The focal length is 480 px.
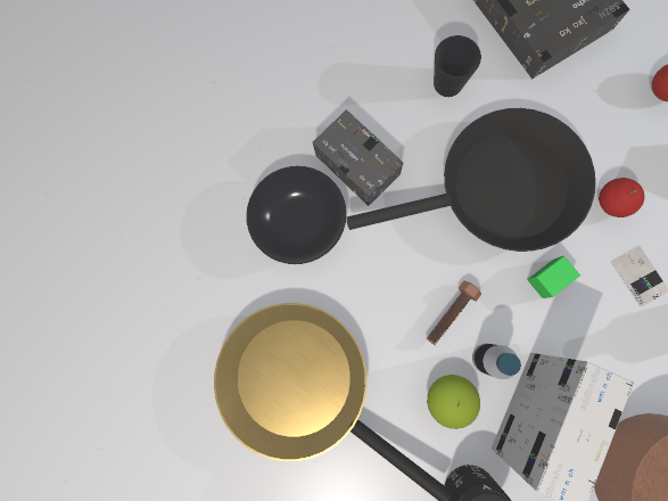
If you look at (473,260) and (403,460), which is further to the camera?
(473,260)

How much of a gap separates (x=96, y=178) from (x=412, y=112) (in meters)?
0.58

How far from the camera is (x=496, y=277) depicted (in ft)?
2.61

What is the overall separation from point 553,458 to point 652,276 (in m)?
0.40

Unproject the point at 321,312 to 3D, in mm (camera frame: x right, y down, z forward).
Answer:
(-20, 98, 759)

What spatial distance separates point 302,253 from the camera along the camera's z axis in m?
0.80

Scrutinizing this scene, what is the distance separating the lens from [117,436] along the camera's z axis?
78.9 centimetres

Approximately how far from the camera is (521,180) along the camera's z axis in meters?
0.81

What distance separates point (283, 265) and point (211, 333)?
0.17 metres

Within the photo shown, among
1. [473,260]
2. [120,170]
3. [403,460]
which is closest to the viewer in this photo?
[403,460]

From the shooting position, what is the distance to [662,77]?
78.5 centimetres

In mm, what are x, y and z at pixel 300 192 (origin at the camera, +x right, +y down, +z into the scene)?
(-58, -99, 828)

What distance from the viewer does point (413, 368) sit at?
779mm

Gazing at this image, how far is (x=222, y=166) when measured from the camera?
85.2 cm

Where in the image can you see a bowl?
(296, 214)

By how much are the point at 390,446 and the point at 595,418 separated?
0.29m

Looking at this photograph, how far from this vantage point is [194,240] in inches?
32.81

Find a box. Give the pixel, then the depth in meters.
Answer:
[357,157], 0.772 meters

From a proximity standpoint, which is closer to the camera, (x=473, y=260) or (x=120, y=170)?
(x=473, y=260)
